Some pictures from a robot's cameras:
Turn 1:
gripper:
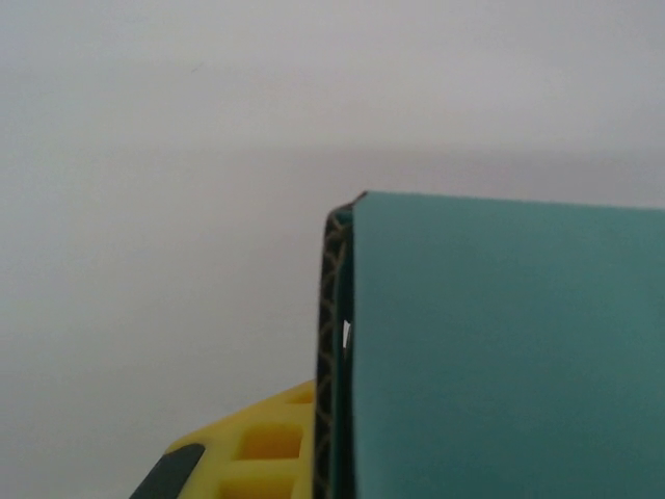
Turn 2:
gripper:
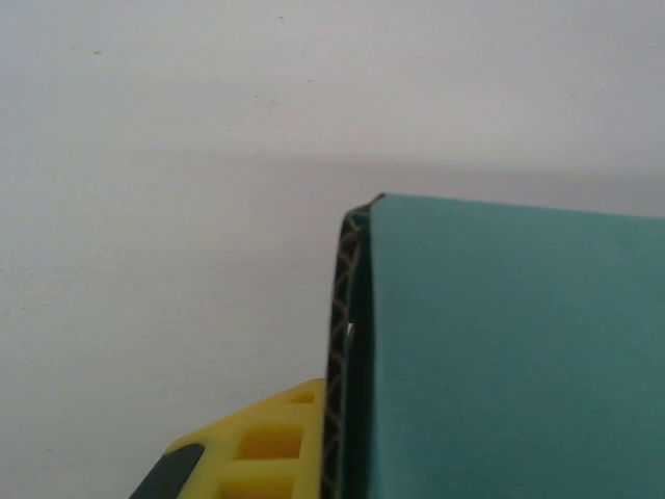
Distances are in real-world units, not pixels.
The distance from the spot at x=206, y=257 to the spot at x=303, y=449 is 14.0 cm.
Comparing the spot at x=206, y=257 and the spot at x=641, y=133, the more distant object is the spot at x=641, y=133.
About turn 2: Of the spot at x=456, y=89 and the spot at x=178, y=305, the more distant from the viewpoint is the spot at x=456, y=89.
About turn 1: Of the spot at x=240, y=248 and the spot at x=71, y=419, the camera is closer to the spot at x=71, y=419.
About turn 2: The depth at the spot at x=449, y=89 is 25.7 cm.
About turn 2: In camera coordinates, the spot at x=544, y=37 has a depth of 29.2 cm.
